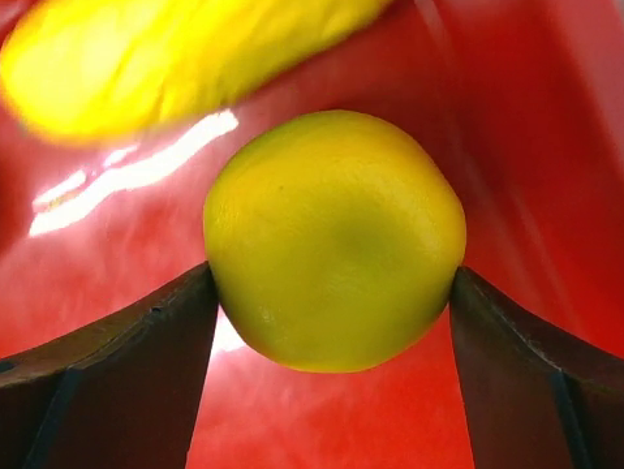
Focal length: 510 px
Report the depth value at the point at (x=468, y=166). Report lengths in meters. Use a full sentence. Seen from the camera, the point at (x=468, y=166) lies at a depth of 0.176 metres.
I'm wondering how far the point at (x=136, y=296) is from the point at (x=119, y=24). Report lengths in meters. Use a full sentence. Measured point to point, the point at (x=119, y=24) and the point at (x=136, y=296) are 0.107 metres apart.
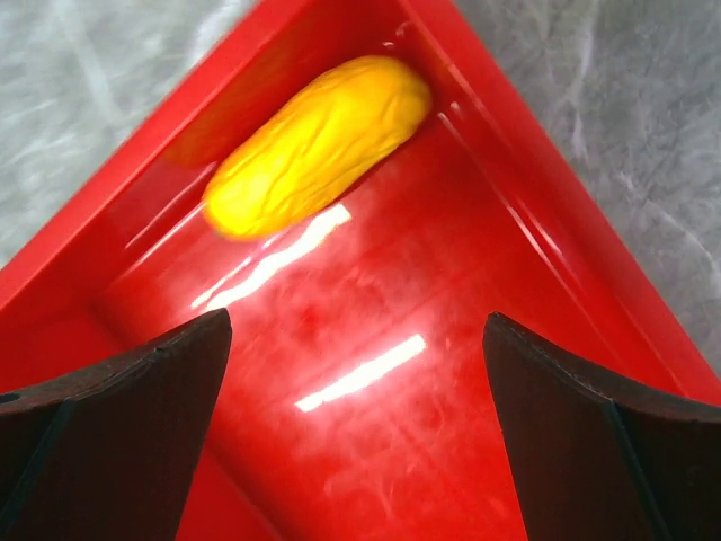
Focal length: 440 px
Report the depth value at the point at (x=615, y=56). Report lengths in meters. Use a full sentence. Seen from the camera, the point at (x=615, y=56) lies at a depth of 0.208 metres.
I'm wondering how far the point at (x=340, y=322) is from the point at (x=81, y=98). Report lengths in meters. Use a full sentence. Measured point to point, the point at (x=81, y=98) and the point at (x=340, y=322) are 0.200 metres apart.
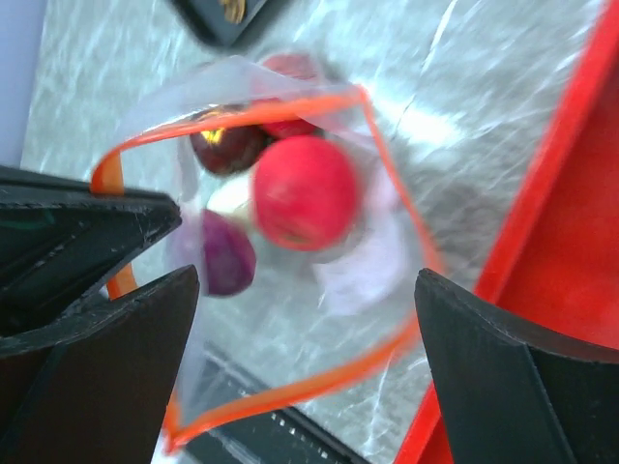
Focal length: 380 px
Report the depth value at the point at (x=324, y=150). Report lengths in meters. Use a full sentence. Seen from the camera, the point at (x=324, y=150) lies at a depth of 0.273 metres.
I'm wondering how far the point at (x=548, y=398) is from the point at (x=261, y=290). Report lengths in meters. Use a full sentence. Measured point to point, the point at (x=261, y=290) and the point at (x=548, y=398) are 0.344 metres apart.
